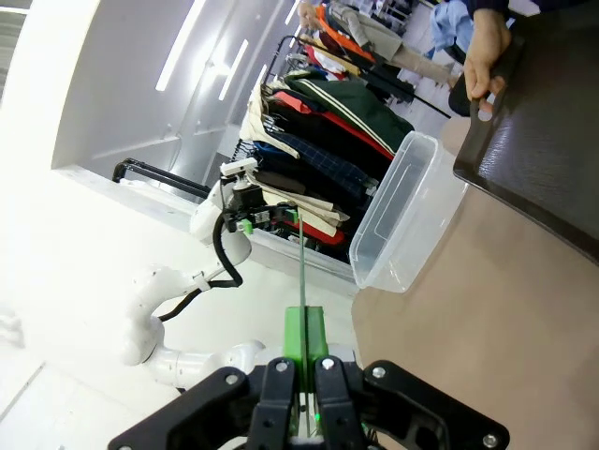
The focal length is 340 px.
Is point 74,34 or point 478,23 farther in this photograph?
point 74,34

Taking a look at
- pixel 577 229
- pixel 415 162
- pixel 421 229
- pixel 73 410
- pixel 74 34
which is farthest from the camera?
pixel 73 410

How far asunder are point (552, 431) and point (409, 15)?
23.029 feet

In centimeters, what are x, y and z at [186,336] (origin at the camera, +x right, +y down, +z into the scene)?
(-76.6, 69.9, 212.3)

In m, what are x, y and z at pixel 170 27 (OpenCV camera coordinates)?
(-1.145, -1.813, 2.452)

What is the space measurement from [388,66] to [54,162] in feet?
10.27

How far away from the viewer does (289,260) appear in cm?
213.3

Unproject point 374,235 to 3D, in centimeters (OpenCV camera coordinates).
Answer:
(18.0, 0.8, 79.9)

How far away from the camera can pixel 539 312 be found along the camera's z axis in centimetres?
32.4

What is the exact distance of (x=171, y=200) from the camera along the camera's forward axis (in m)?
2.14

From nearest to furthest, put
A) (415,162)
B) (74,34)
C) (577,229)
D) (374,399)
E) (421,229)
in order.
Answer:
(374,399) → (577,229) → (421,229) → (415,162) → (74,34)

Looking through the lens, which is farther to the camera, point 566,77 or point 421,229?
point 421,229

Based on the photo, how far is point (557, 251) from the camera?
32.8 cm

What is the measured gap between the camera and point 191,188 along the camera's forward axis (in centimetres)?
217.2

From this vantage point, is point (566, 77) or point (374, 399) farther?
point (566, 77)

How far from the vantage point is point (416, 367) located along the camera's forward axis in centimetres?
52.8

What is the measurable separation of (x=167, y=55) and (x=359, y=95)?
82.94 inches

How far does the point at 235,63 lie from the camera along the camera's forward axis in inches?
193.94

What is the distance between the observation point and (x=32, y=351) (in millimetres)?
2339

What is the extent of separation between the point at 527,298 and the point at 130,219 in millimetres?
1978

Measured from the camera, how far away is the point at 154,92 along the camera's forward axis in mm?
2803

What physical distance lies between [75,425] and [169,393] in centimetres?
97.6

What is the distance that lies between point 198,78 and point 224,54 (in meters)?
0.75
